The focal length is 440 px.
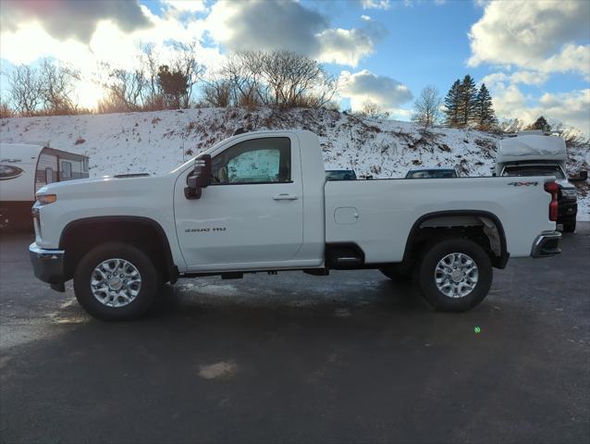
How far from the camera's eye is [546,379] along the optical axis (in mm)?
3555

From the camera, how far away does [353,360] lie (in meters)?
3.95

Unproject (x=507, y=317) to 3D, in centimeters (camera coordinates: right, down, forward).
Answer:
(250, 113, 514)

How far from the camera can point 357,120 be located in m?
27.4

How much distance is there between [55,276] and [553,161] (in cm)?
1417

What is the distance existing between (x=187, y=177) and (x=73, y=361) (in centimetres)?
217

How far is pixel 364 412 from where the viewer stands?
3084 mm

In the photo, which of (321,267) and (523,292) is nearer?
(321,267)

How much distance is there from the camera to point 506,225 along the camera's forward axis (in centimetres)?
518

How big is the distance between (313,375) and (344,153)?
879 inches

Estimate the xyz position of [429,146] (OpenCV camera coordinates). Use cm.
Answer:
(792, -444, 2573)

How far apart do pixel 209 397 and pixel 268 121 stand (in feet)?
80.6

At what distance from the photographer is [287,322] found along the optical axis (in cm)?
504

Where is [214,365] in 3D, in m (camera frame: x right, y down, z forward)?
(-0.72, 1.28, 3.88)

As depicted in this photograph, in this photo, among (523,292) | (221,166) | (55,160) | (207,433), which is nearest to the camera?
(207,433)

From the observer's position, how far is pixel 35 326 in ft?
16.4

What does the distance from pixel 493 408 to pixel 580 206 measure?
65.7 ft

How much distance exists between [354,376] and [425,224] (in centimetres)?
233

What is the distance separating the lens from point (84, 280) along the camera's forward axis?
4.94 metres

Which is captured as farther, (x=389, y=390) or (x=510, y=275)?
(x=510, y=275)

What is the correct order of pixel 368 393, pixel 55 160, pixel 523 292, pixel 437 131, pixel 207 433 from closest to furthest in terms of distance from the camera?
1. pixel 207 433
2. pixel 368 393
3. pixel 523 292
4. pixel 55 160
5. pixel 437 131

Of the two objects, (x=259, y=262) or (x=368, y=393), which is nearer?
(x=368, y=393)

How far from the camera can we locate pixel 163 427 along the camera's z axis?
2.91m
